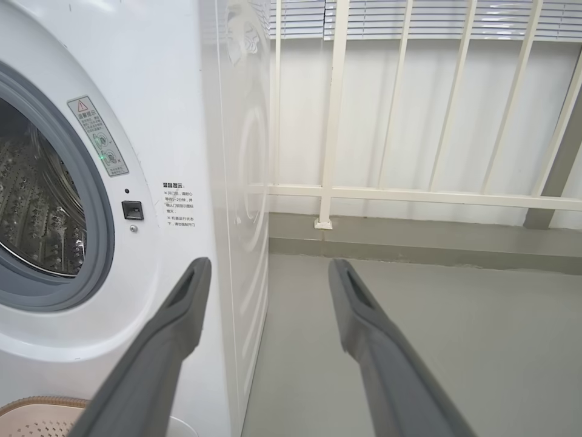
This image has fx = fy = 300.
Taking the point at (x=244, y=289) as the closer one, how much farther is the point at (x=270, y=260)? approximately 722 mm
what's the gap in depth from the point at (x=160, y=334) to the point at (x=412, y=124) approximately 1176 mm
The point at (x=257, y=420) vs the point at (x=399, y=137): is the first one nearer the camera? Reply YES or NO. YES
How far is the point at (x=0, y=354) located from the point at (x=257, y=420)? approximately 485 mm
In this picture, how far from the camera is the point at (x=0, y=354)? approximately 410 mm
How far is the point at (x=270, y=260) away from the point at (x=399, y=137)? approximately 723 mm
